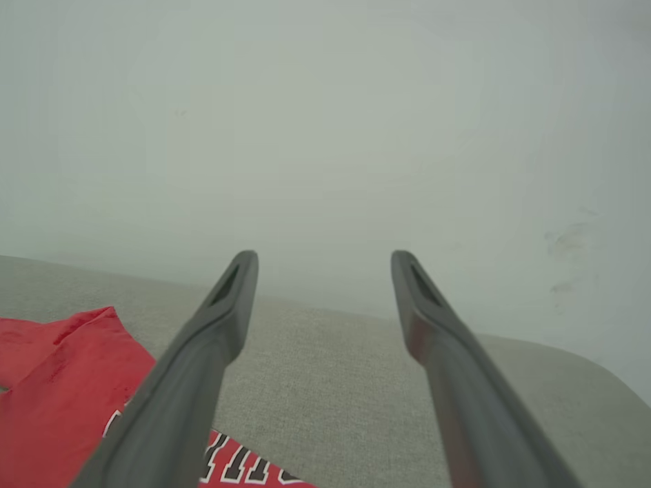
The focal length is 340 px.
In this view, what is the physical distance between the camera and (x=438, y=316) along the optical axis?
8.0 centimetres

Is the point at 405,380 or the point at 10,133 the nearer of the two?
the point at 405,380

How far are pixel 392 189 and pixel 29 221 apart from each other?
2.663ft

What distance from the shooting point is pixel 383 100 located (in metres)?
0.572

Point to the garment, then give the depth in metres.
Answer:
[54,382], 0.265 metres

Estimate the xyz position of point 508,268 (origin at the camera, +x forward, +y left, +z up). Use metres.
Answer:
(0.625, -0.339, -0.045)

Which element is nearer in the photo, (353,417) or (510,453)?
(510,453)

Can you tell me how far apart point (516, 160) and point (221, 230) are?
1.831 ft

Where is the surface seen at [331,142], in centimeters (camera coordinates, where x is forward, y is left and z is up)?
(60.3, -1.1, 18.3)

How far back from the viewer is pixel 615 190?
56.3 cm

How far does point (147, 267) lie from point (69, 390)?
20.11 inches

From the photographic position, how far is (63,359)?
28.9 centimetres

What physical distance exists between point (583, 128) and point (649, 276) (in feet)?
0.996

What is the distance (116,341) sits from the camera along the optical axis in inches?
12.46

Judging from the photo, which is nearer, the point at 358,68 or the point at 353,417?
the point at 353,417

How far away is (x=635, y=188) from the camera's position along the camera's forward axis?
0.558 m

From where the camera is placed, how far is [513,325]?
65.3 cm

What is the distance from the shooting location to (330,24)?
0.552 m
